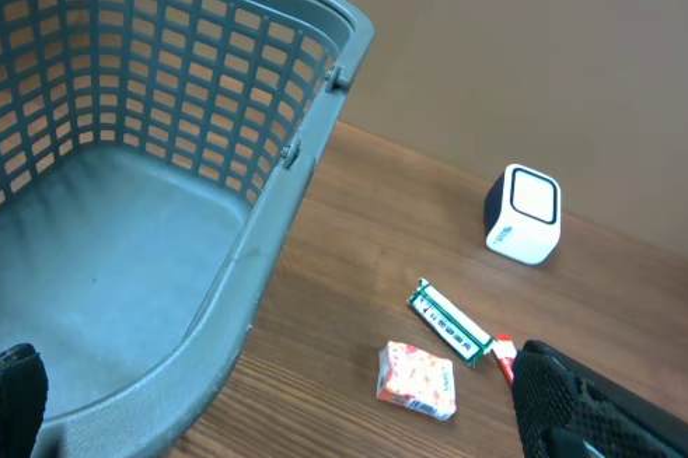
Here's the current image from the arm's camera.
[request] How far forward until the jaws are level with the basket at pixel (294, 164)?
(A) 12 cm
(B) 22 cm
[reply] (A)
